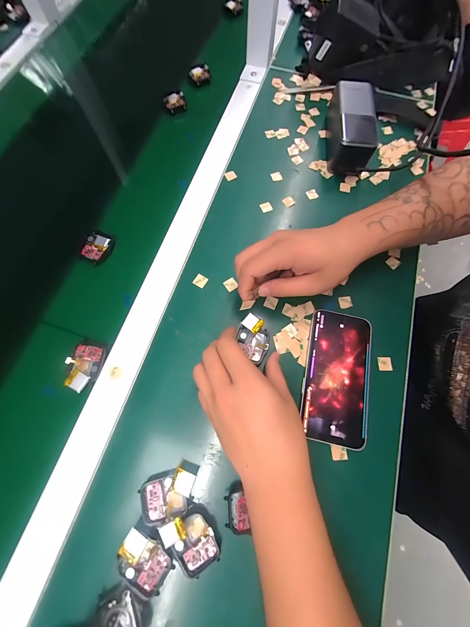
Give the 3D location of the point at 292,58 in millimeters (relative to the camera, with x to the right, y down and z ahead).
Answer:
(108, -476, 454)

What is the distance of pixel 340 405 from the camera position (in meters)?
0.263

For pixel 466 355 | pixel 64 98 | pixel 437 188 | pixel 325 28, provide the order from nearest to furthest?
pixel 466 355 → pixel 437 188 → pixel 325 28 → pixel 64 98

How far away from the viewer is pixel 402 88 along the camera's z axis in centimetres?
43.1

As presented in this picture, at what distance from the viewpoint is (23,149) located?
88.8 cm

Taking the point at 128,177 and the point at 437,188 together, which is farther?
the point at 128,177

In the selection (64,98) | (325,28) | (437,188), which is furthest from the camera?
(64,98)

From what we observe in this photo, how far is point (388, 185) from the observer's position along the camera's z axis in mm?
372

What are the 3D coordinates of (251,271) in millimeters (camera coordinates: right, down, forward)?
(17, -41, 239)

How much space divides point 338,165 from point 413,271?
0.604 ft

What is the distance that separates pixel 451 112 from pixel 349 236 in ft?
3.450

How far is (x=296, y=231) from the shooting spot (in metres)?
0.250

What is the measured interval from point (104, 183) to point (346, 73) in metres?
0.895

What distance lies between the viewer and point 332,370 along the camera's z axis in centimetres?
27.5

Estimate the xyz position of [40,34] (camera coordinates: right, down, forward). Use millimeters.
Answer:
(-396, -568, 493)

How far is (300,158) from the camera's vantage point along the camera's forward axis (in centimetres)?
37.6

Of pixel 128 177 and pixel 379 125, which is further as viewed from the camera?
pixel 128 177

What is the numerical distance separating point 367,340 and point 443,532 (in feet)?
0.558

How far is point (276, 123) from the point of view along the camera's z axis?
0.401 metres

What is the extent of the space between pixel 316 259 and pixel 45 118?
1.171 meters

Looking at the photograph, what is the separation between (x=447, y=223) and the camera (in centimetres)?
27.3

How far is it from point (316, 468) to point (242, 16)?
0.838 metres
